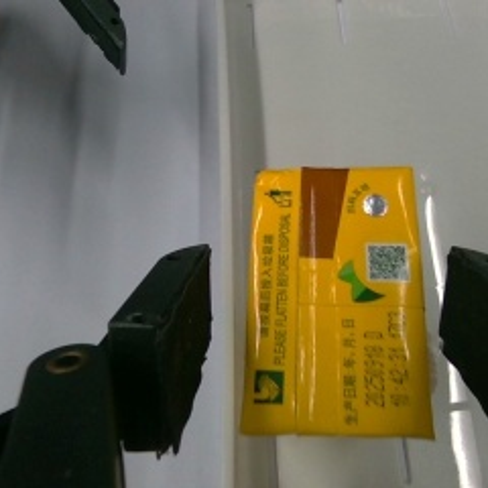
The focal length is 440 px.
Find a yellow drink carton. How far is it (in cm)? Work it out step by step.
Pixel: (336, 301)
Endpoints: (337, 169), (337, 436)
Apparent size = 436 − 169 = 267 px
True size ≈ 6.2 cm
Distance from the camera = focal length × true size / apparent size = 440 × 6.2 / 267 = 10.2 cm
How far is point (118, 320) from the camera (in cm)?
6.9
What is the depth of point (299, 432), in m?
0.090
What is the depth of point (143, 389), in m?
0.069
